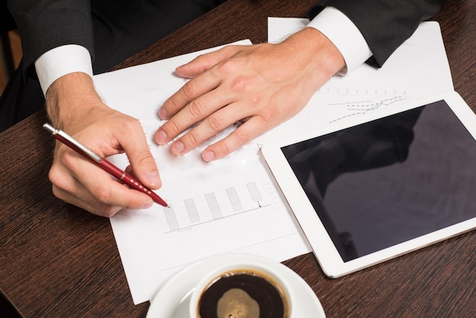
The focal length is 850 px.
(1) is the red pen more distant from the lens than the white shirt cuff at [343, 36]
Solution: No.
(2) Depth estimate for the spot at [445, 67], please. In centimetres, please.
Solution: 91.2 cm.
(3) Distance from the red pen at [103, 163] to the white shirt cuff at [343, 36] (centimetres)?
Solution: 31.5 cm.
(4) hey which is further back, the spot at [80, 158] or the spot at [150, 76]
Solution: The spot at [150, 76].
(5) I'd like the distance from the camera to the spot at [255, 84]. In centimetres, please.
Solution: 87.1 cm.
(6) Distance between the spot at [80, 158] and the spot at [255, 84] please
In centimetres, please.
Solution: 21.0 cm.
